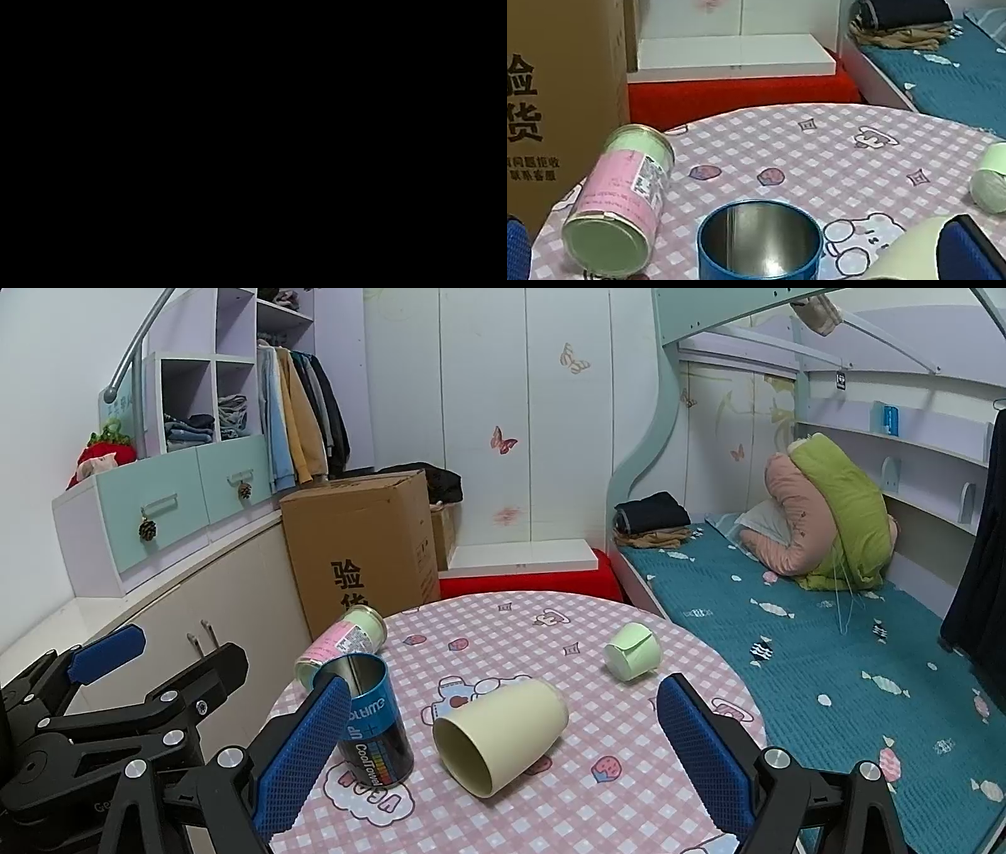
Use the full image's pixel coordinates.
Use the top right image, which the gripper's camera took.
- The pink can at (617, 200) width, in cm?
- approximately 7 cm
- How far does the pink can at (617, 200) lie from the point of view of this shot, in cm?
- approximately 36 cm
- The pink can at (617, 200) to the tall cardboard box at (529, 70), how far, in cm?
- approximately 84 cm
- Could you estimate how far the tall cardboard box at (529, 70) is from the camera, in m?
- approximately 1.10 m
